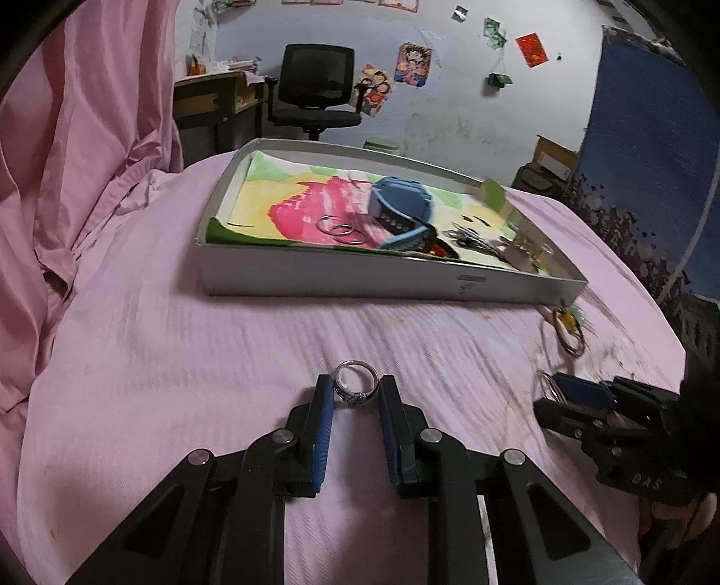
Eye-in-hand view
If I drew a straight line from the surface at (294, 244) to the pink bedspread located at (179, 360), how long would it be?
Close to 3.0 in.
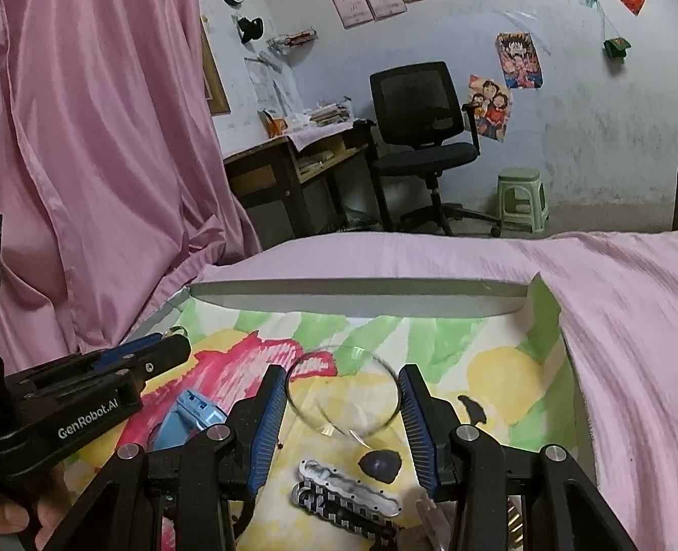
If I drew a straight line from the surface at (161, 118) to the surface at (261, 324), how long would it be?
Close to 29.9 in.
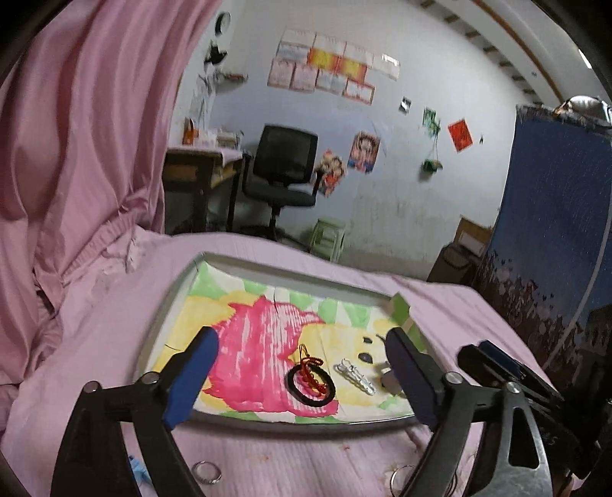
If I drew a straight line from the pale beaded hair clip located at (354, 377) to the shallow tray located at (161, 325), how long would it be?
Close to 8.6 in.
